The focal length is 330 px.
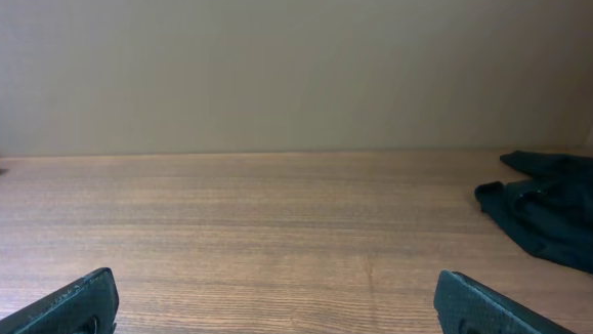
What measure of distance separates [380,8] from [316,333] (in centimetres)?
45.6

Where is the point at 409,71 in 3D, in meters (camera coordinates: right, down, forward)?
(0.187, -0.159, 0.556)

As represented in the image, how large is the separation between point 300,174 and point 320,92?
0.15 m

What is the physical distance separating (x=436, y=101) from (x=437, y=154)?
0.308ft

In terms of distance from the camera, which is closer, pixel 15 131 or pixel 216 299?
pixel 216 299

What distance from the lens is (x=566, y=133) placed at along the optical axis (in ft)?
2.02

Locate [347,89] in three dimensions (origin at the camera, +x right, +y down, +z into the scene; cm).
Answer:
(8.7, -13.3, 57.4)

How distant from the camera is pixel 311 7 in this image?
0.51 metres

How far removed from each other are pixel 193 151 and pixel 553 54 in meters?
0.64

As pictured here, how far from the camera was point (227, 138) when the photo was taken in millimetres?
624

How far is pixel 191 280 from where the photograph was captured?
34.6 centimetres

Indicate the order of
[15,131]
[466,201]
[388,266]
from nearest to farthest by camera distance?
[388,266]
[466,201]
[15,131]

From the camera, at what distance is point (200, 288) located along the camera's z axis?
0.34m

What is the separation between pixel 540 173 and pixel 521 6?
0.25 meters

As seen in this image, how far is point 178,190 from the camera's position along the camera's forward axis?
51.7 cm

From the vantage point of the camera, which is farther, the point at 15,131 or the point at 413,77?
the point at 15,131

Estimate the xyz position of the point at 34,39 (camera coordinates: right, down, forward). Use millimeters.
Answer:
(-438, -213, 530)

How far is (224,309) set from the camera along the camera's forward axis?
0.31 meters

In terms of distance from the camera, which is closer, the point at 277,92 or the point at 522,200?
the point at 522,200

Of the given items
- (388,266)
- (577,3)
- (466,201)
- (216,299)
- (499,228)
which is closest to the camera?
(216,299)

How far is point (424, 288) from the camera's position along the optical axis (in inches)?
13.07

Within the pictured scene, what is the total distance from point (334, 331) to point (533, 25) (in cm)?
54.0

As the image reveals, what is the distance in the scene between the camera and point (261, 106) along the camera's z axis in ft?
1.94
